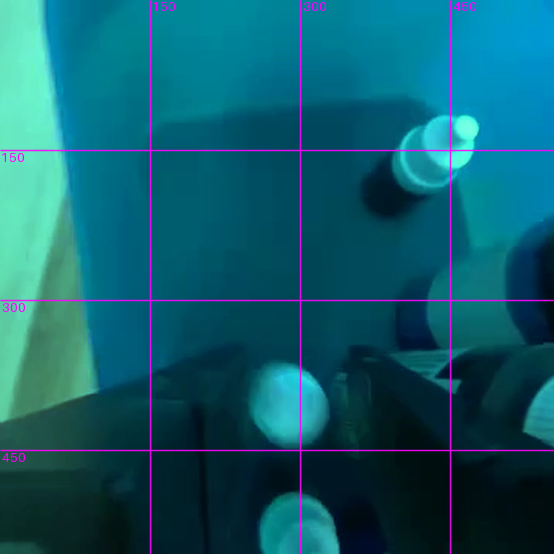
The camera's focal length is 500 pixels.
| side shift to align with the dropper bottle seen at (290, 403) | Left 0.2 cm |
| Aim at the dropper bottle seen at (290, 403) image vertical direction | Down |
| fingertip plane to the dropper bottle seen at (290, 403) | 1.2 cm |
